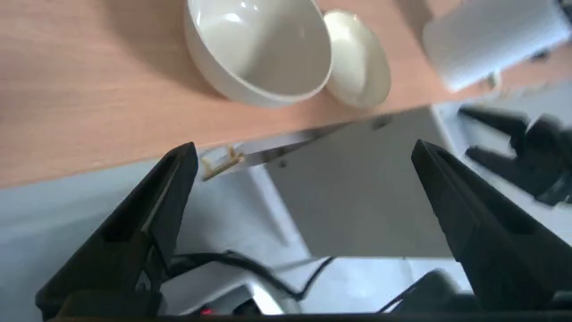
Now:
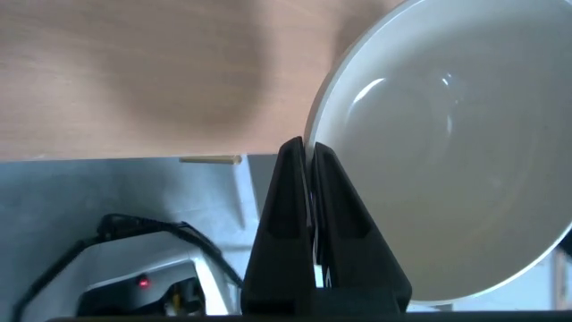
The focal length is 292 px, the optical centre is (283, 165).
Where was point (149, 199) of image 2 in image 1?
[194, 239]
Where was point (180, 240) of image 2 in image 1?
[229, 266]
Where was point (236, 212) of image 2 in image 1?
[274, 232]
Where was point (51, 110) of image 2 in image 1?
[96, 133]
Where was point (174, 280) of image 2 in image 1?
[234, 305]
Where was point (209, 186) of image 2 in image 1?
[244, 215]
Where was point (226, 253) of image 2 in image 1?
[277, 272]
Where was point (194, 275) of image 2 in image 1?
[250, 297]
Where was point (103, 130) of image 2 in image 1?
[130, 139]
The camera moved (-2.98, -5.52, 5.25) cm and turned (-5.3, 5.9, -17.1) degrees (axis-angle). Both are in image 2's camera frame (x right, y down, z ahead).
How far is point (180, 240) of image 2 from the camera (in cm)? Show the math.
In image 1: (229, 266)
Lens distortion: small
Corrected for the turn = (229, 266) rotated by (5.3, -5.9, 17.1) degrees = (176, 215)
Shift in y = 215 − 240 = -25 px
Pixels from centre = 215 − 165 = 50 px
Depth = (focal length × move down − pixels from centre × move ahead) ÷ shift = (292 × (-5.52) − 50 × 5.25) ÷ (-25) = (-1611.84 − 262.5) ÷ (-25) = -1874.34 ÷ (-25) = 75.0 cm
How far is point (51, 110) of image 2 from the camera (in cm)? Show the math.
In image 1: (96, 133)
Lens distortion: small
Corrected for the turn = (96, 133) rotated by (5.3, -5.9, 17.1) degrees = (70, 38)
Shift in y = 38 − 110 = -72 px
Pixels from centre = 38 − 165 = -127 px
Depth = (focal length × move down − pixels from centre × move ahead) ÷ shift = (292 × (-5.52) − (-127) × 5.25) ÷ (-72) = (-1611.84 − (-666.75)) ÷ (-72) = -945.09 ÷ (-72) = 13.1 cm
